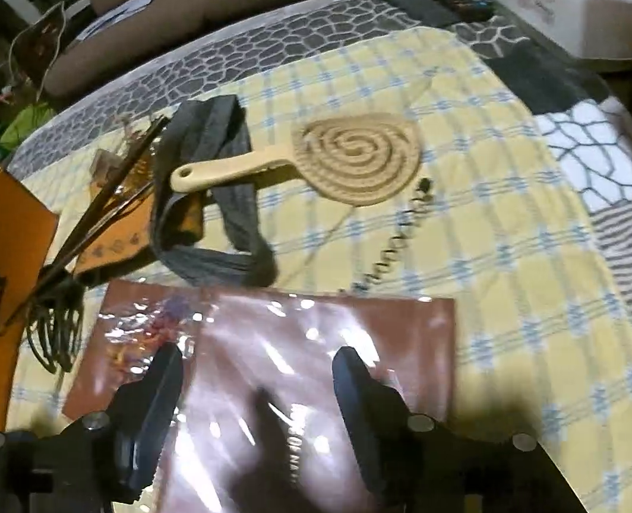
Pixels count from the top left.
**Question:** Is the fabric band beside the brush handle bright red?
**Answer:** No, it's dark grey.

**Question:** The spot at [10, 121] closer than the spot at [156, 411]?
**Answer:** No.

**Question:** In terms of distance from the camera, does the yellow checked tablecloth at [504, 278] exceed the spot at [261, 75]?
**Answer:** No.

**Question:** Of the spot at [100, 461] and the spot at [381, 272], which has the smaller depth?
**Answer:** The spot at [100, 461].

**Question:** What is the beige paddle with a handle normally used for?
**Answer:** Brushing

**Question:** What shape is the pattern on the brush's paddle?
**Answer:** Spiral

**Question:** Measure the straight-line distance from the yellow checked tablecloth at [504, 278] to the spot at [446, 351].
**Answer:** 55 mm.

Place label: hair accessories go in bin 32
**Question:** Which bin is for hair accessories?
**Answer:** Bin 32

